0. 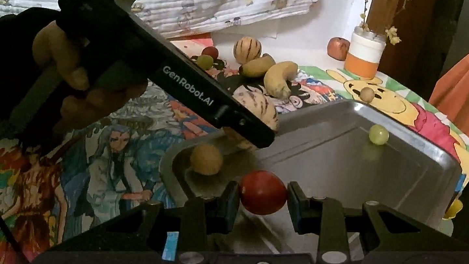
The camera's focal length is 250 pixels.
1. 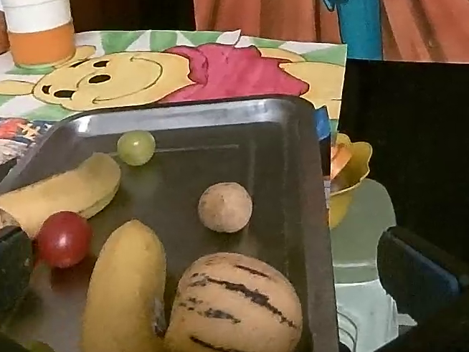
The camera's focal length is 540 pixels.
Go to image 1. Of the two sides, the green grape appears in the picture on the left.
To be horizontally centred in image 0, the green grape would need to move left.
